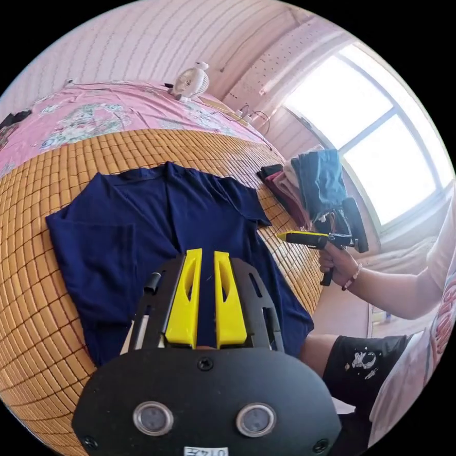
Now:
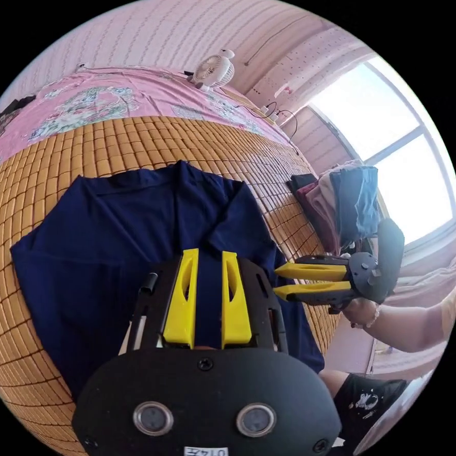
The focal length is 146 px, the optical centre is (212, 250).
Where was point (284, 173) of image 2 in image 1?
[254, 166]
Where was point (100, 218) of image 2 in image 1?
[116, 199]
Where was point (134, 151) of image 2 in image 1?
[134, 156]
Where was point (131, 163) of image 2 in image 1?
[132, 165]
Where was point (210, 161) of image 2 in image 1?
[190, 161]
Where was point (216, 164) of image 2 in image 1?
[195, 162]
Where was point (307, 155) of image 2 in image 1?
[283, 150]
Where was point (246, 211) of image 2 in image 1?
[219, 194]
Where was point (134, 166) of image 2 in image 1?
[135, 166]
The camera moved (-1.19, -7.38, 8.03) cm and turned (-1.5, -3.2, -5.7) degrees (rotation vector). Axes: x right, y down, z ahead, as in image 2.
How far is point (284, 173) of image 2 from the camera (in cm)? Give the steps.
Same point in image 1: (254, 166)
Lens distortion: too large to triangulate
Depth ≈ 43.9 cm
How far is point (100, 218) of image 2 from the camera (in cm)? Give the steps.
Same point in image 1: (116, 199)
Lens distortion: too large to triangulate
Depth ≈ 14.4 cm
